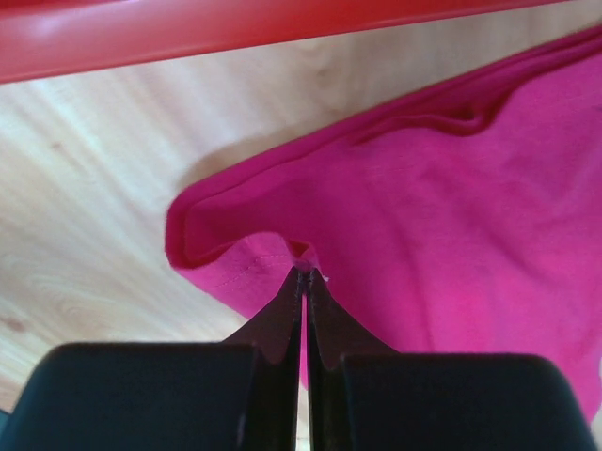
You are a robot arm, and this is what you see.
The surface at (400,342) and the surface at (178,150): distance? About 7.6 in
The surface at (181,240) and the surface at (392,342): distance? About 6.4 in
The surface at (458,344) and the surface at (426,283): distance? About 2.9 in
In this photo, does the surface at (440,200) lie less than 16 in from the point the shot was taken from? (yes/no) Yes
